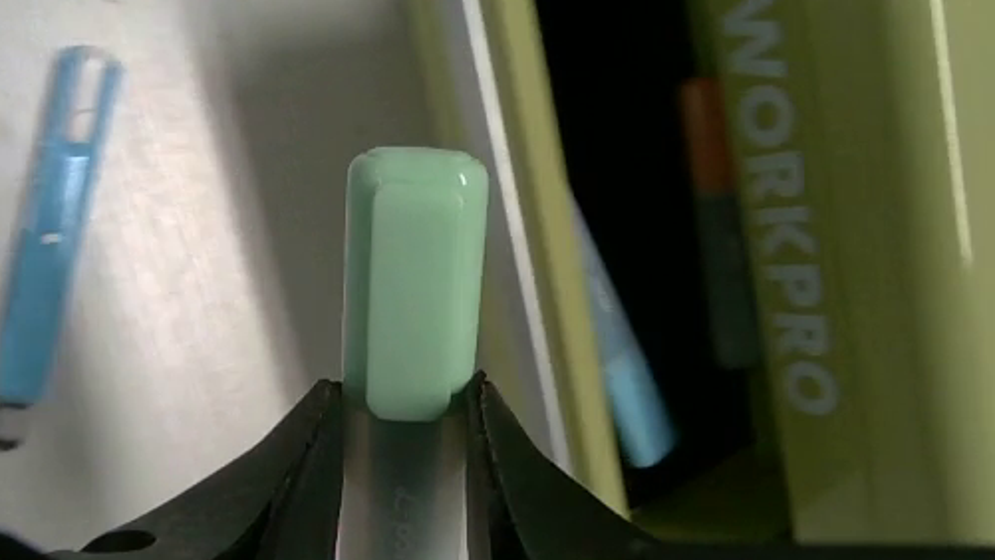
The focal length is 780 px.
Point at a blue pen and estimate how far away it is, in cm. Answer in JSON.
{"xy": [46, 271], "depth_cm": 26.4}
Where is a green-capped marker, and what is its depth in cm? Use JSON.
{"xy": [416, 300], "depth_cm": 13.2}
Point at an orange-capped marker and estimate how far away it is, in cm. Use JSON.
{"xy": [711, 151], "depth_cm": 27.9}
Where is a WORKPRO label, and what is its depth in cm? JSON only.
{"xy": [781, 211], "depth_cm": 23.2}
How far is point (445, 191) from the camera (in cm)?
12.7
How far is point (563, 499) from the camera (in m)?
0.089
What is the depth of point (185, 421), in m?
0.298
